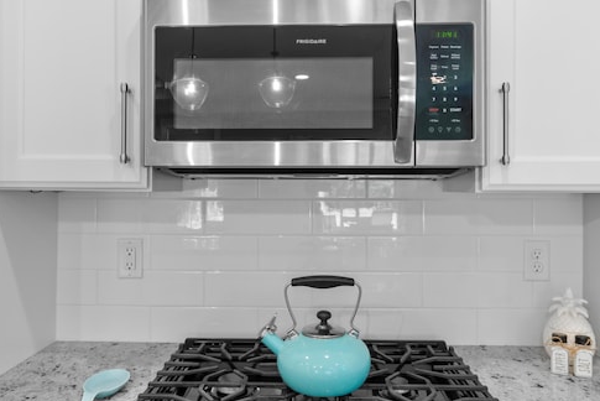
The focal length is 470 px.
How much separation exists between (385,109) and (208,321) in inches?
33.4

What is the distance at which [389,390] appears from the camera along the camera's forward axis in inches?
41.2

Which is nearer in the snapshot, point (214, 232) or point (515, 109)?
point (515, 109)

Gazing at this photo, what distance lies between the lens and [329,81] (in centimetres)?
110

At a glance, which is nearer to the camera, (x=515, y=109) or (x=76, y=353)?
(x=515, y=109)

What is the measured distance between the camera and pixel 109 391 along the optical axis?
1069 millimetres

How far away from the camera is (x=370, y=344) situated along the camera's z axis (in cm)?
137

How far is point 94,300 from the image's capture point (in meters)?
1.49

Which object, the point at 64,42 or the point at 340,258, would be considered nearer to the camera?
the point at 64,42

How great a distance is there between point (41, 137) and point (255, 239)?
2.12 feet

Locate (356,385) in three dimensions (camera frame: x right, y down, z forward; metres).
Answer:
(0.12, 0.39, 1.00)

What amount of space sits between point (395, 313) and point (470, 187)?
1.51 feet

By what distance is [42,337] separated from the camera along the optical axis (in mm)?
1415

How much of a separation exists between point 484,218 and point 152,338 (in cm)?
110

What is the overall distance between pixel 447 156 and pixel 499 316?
64cm

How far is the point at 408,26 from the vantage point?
1.07 meters

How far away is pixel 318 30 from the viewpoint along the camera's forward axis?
111 centimetres

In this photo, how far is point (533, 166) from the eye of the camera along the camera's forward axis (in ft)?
3.70

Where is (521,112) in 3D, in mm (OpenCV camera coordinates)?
(532, -212, 1130)

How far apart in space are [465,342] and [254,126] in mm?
932

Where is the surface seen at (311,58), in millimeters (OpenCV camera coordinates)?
(26, -332, 1109)
